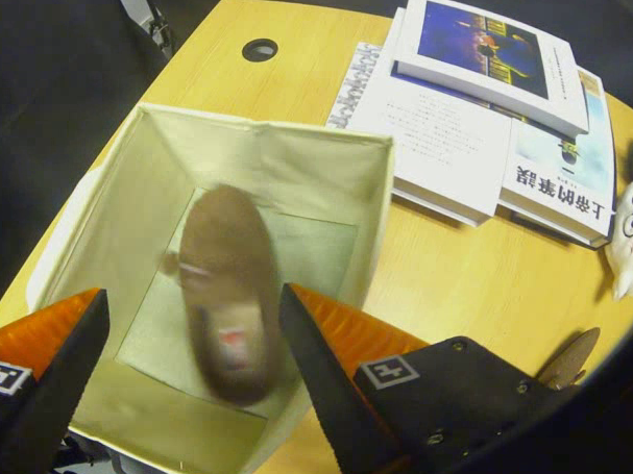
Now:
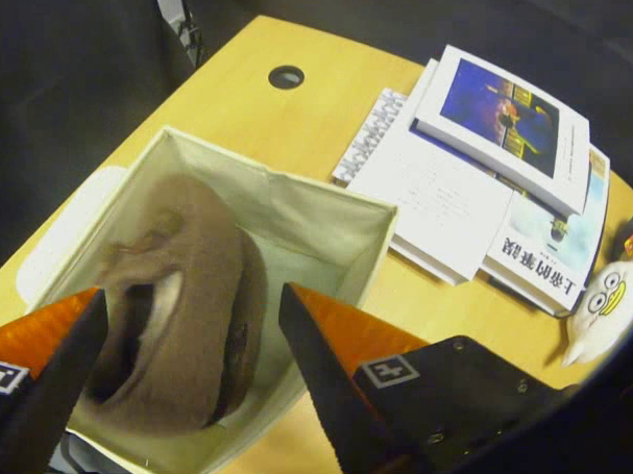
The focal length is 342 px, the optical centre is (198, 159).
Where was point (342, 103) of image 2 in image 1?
[320, 67]
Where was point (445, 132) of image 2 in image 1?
[428, 69]
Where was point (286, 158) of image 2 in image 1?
hidden
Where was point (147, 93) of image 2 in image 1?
[128, 95]
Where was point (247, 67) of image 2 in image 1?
[219, 47]
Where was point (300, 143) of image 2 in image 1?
[286, 111]
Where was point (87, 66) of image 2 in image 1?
[63, 76]
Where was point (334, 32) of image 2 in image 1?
[299, 3]
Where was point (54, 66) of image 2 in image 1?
[30, 80]
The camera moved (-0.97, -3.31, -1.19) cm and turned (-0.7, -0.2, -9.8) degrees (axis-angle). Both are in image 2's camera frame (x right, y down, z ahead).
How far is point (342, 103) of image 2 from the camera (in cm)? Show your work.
In image 1: (320, 67)
Lens distortion: too large to triangulate
Estimated depth ≈ 47.9 cm
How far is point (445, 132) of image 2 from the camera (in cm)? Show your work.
In image 1: (428, 69)
Lens distortion: too large to triangulate
Estimated depth ≈ 29.0 cm
